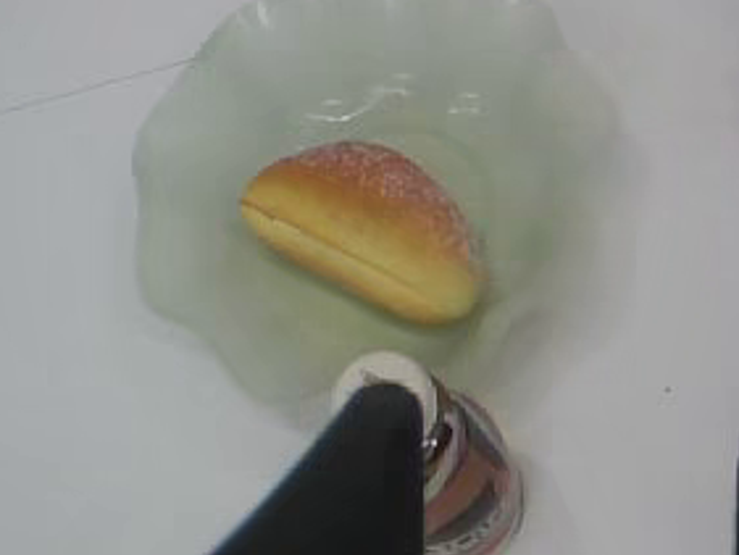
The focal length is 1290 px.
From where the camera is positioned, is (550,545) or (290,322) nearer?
(550,545)

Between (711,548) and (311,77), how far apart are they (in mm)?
286

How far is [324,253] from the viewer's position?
1.858 feet

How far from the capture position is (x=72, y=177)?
674 millimetres

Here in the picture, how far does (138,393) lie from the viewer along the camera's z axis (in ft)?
2.039

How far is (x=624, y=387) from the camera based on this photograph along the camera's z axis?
568mm

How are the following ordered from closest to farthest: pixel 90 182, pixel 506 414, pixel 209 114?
pixel 506 414 → pixel 209 114 → pixel 90 182

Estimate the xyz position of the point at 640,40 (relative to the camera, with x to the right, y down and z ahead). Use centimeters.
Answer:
(13.5, -11.8, 63.0)

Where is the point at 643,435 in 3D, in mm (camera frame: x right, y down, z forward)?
(118, 68, 558)

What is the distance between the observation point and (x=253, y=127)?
628mm

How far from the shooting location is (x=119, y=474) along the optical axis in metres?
0.609

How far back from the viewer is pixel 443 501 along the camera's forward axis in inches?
18.20

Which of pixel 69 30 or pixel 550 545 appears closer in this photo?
pixel 550 545

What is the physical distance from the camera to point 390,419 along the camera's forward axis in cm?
11.0

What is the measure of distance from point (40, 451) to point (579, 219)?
0.263 meters

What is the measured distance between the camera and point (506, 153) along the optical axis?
0.615 metres

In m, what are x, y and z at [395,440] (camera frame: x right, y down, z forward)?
(0.002, 0.013, 0.106)

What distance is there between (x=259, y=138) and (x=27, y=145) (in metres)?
0.132

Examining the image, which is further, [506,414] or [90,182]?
[90,182]

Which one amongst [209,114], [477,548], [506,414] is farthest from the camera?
[209,114]

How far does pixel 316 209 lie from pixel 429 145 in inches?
3.56

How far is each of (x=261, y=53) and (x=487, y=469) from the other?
0.247 meters

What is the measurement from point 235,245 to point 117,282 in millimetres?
74
